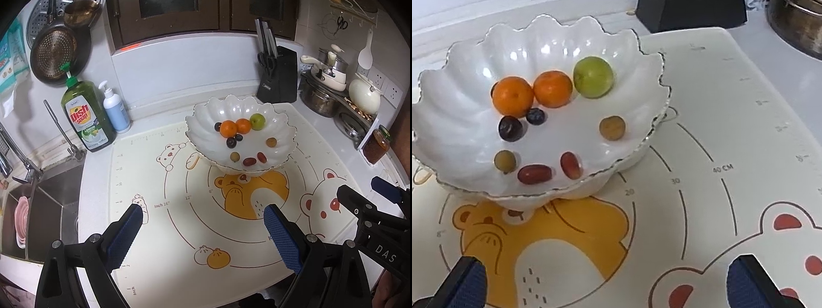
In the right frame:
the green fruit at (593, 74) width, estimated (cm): 4.8
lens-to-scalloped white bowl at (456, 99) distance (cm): 42.7
